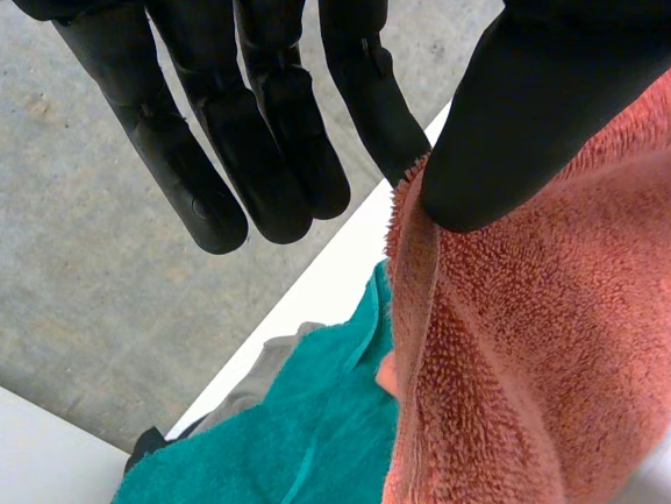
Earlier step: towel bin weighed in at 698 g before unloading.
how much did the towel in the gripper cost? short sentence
I can't tell the towel's price from a photo.
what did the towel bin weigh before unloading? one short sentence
The towel bin weighed 698 g before unloading.
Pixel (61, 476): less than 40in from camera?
yes
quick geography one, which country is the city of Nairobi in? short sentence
Nairobi is in Kenya.
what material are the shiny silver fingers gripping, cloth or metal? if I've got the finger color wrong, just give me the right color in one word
Black
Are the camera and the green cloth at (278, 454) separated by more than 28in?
no
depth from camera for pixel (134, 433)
approximately 26.5in
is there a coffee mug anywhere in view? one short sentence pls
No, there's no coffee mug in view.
